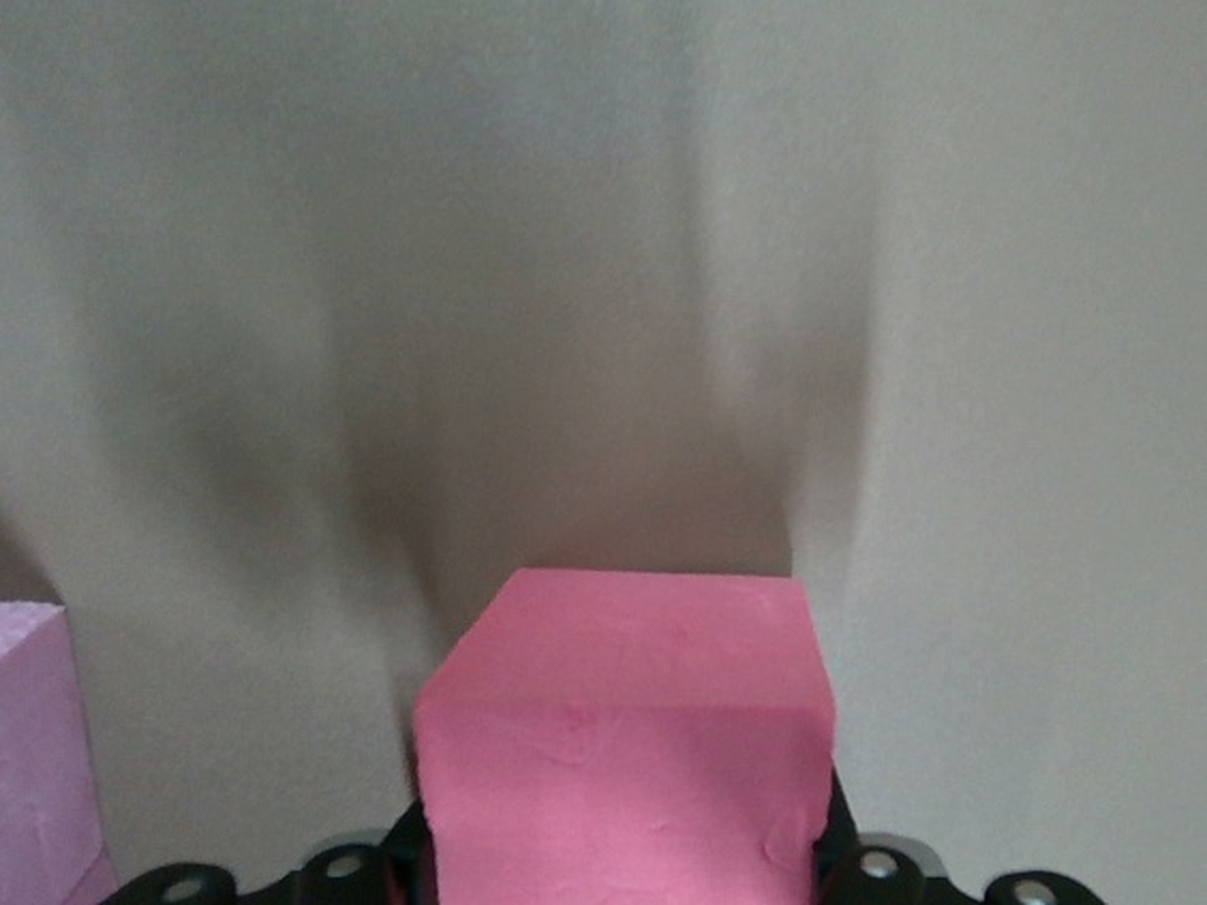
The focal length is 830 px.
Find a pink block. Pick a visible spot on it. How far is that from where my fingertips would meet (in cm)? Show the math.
Where the fingertips would meet: at (639, 817), depth: about 16.4 cm
Pink block: at (625, 728), depth: about 11.8 cm
Ahead = object depth - fingertip depth = 11.8 - 16.4 = -4.6 cm
Right of the fingertips: about 0.1 cm
Down from the fingertips: about -3.0 cm
Distance = sqrt(ahead^2 + right^2 + down^2) = sqrt((-4.6)^2 + 0.1^2 + (-3.0)^2) = 5.5 cm
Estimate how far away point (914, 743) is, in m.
0.19
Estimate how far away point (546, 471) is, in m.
0.16
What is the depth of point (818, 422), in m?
0.16
